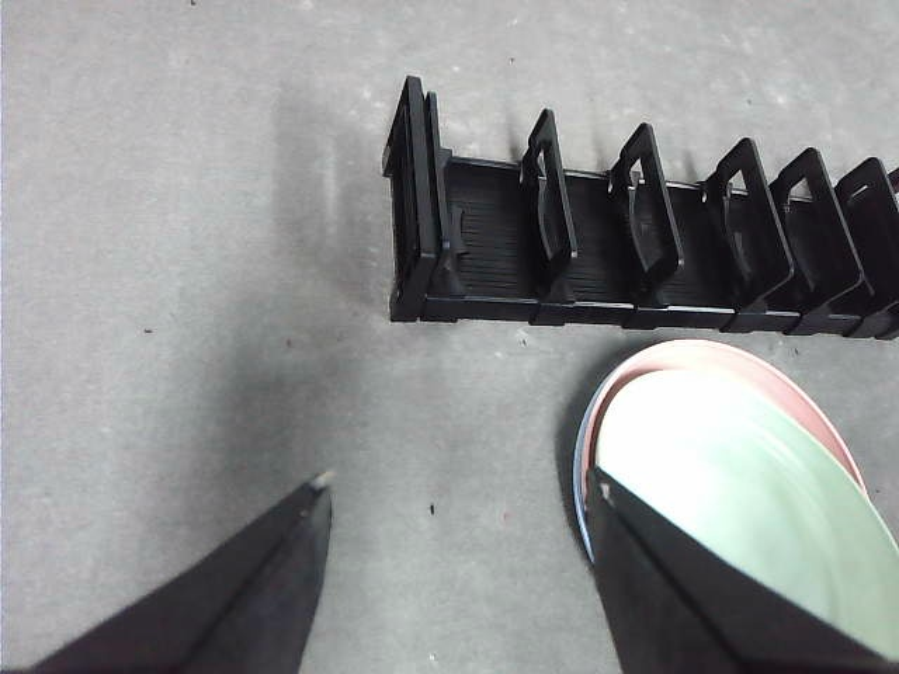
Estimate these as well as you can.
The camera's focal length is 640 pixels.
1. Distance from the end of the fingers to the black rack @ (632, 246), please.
34.2 cm
